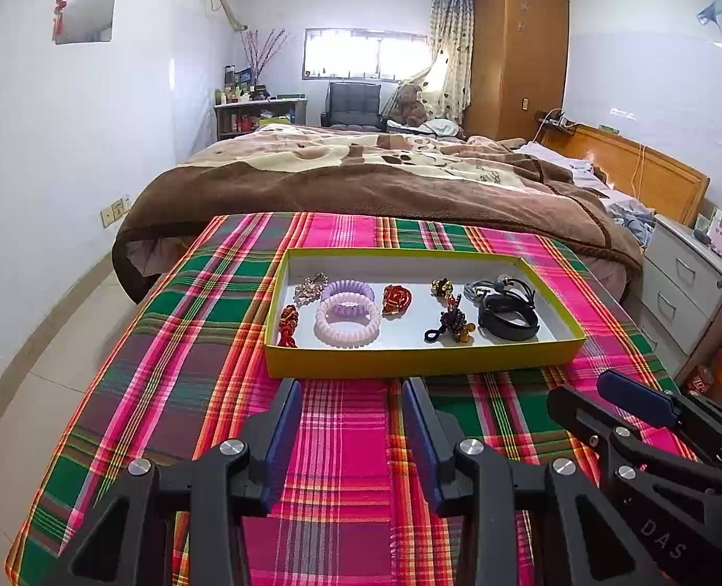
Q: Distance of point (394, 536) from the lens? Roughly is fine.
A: Seen from the camera, point (394, 536) lies at a depth of 5 inches.
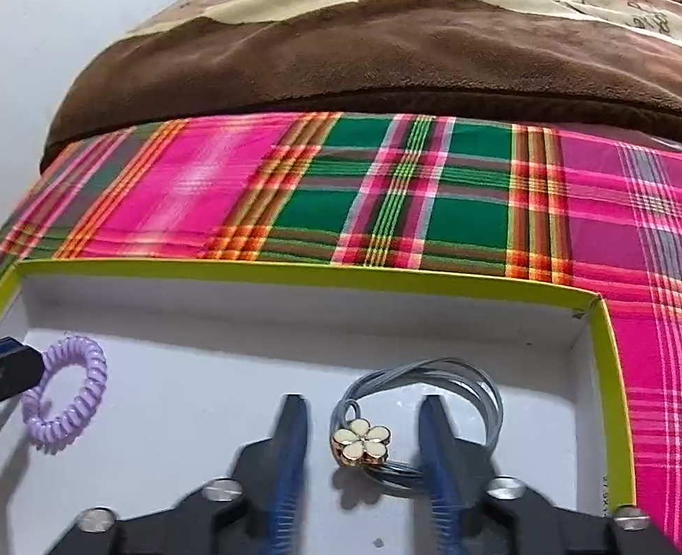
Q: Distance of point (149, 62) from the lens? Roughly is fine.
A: Seen from the camera, point (149, 62) lies at a depth of 24 inches.
